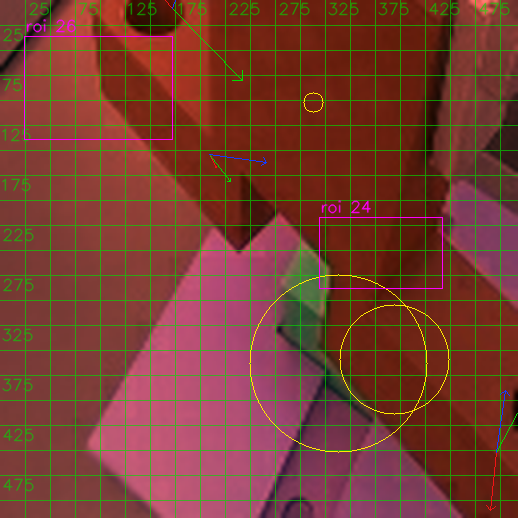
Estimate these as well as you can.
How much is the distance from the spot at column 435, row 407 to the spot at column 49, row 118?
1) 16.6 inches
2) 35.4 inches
1
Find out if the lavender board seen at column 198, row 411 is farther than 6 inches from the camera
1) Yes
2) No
1
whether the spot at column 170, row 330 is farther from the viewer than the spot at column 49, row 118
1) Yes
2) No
2
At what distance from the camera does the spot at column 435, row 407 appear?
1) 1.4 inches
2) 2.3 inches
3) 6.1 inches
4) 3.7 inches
3
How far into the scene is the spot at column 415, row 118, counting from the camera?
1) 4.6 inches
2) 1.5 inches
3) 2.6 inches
1
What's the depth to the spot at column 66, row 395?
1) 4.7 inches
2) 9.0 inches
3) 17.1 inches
3
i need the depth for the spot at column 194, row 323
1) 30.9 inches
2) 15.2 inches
2
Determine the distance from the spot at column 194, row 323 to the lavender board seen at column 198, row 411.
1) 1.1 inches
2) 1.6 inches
2
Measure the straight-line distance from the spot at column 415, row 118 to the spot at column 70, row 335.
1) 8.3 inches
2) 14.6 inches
2
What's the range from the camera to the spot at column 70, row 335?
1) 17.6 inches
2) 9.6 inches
1
